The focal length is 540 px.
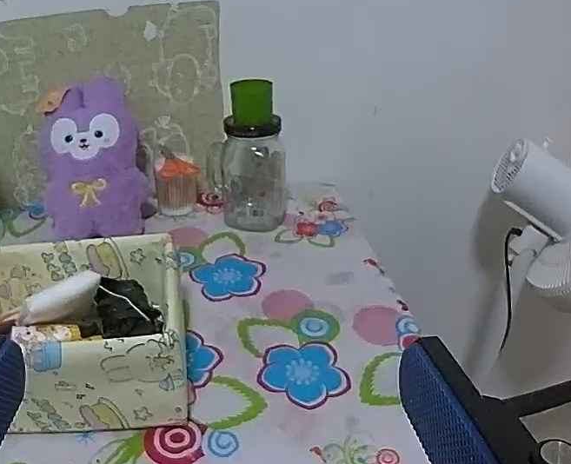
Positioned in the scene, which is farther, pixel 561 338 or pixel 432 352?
pixel 561 338

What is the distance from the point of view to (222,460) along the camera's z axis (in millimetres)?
381

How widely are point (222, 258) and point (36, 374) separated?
0.317 m

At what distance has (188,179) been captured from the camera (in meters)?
0.711

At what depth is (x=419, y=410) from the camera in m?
0.108

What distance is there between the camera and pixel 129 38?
68.1 cm

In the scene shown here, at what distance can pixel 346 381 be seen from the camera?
460 mm

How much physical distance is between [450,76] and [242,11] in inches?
13.49

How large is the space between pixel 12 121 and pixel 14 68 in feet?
0.266

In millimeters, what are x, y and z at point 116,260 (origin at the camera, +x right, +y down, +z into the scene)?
(-157, 28, 485)

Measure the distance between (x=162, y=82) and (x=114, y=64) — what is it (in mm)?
73

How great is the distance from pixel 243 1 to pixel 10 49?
13.28 inches

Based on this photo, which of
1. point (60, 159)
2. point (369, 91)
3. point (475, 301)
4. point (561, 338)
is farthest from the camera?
point (561, 338)

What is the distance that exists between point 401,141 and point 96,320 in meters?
0.564

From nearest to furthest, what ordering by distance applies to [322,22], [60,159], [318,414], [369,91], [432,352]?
1. [432,352]
2. [318,414]
3. [60,159]
4. [322,22]
5. [369,91]

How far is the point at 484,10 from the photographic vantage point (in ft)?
2.470

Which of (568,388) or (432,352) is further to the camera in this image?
(568,388)

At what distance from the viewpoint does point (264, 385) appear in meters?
0.456

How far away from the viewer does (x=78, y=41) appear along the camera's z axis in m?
0.667

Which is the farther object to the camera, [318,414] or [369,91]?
[369,91]

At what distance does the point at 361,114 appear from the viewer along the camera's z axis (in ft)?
2.617

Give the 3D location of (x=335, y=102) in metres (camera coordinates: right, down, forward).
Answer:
(0.076, -0.192, 0.781)

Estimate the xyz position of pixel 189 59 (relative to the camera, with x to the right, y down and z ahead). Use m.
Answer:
(-0.130, -0.240, 0.712)
